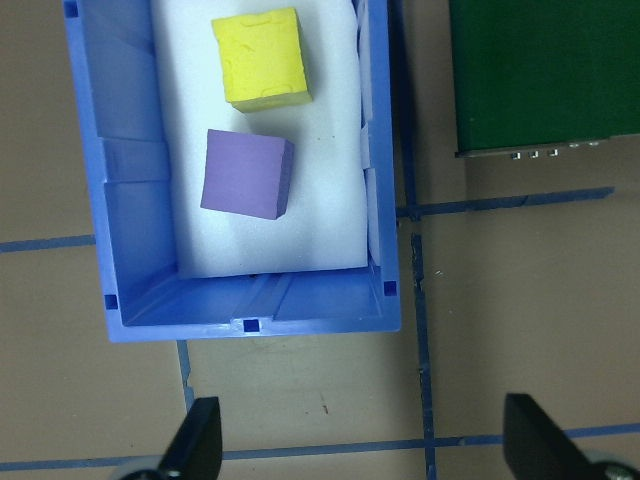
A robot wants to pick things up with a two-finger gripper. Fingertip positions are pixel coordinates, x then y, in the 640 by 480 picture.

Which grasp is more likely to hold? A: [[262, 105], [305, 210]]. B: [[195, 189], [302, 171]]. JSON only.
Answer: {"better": "B", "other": "slips"}

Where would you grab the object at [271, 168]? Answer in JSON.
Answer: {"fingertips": [[201, 167], [298, 180]]}

